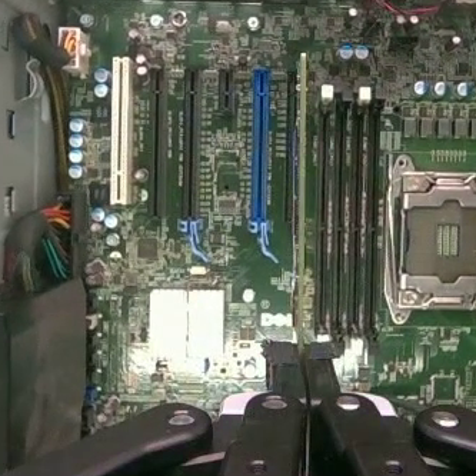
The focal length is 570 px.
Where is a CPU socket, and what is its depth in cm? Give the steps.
Location: (450, 259)
Endpoints: (450, 173), (450, 308)
Span in pixels = 308 - 173 = 135 px
True span ~ 8.1 cm
Depth = focal length * true span / span in pixels = 570 * 8.1 / 135 = 34.2 cm
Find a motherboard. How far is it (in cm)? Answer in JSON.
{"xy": [352, 176], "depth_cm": 34.2}
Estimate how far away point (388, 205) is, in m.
0.34
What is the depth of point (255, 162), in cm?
33.2
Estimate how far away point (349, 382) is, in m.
0.34
